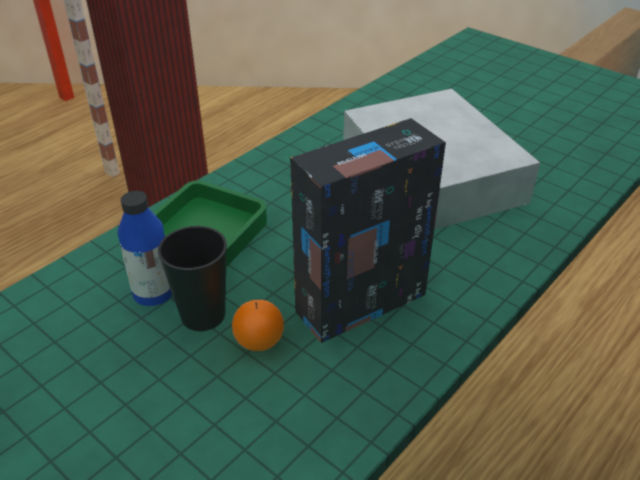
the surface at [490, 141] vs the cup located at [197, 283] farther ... the surface at [490, 141]
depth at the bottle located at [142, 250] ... 81.5 cm
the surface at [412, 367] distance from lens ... 79.6 cm
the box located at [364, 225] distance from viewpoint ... 74.5 cm
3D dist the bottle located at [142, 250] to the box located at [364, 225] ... 27.0 cm
